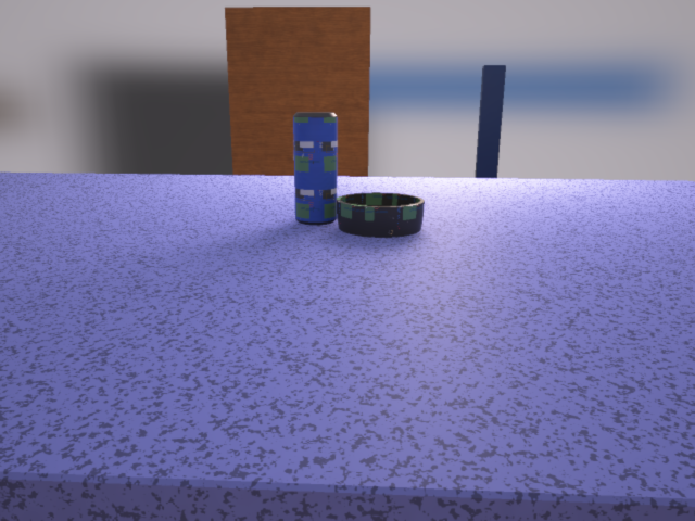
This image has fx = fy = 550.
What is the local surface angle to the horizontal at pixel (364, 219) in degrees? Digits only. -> 87
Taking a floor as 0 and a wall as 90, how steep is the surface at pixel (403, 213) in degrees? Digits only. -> 89
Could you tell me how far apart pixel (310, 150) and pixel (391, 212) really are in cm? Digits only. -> 12.8
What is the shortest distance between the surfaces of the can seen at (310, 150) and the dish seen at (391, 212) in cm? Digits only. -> 0.8
